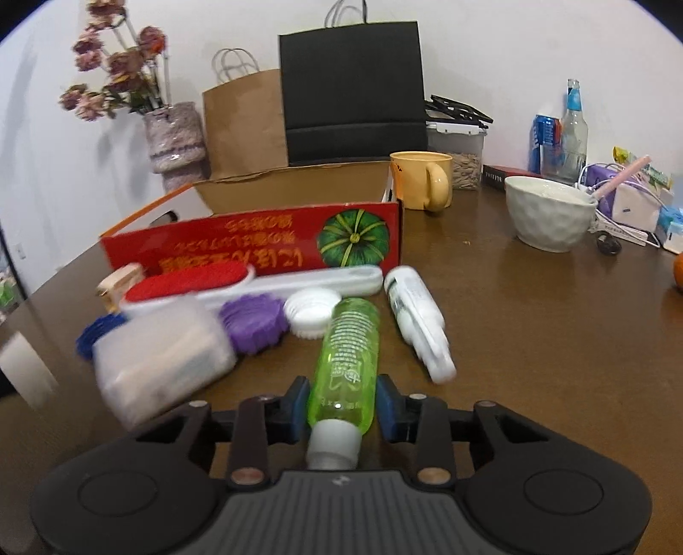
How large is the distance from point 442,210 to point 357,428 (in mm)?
392

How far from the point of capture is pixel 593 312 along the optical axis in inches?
8.44

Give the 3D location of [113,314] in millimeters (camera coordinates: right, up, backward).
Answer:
(-210, -6, -237)

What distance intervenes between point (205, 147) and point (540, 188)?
674mm

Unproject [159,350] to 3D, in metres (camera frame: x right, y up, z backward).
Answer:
(-0.109, -0.025, -0.166)

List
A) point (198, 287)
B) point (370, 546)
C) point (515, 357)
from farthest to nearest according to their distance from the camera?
1. point (198, 287)
2. point (515, 357)
3. point (370, 546)

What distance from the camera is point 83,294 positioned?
1.098ft

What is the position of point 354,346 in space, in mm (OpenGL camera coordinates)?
(5, -18, -152)

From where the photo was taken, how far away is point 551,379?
16.8cm

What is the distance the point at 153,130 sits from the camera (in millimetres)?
521

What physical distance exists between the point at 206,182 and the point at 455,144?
0.44 meters

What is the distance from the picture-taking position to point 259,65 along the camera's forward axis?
0.53 meters

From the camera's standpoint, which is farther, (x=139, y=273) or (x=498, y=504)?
(x=139, y=273)

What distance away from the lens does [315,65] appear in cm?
44.4

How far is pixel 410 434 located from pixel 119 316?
0.860ft

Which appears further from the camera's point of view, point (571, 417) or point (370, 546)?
point (571, 417)

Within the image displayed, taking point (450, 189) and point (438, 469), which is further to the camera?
point (450, 189)

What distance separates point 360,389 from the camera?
13.1cm

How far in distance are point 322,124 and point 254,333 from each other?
0.46 meters

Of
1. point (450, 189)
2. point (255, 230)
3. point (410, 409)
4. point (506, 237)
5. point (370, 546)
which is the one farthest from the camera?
point (450, 189)

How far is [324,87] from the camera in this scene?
0.47 m

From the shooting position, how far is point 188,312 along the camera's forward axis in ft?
0.62

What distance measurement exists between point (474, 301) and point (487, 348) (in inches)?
2.25
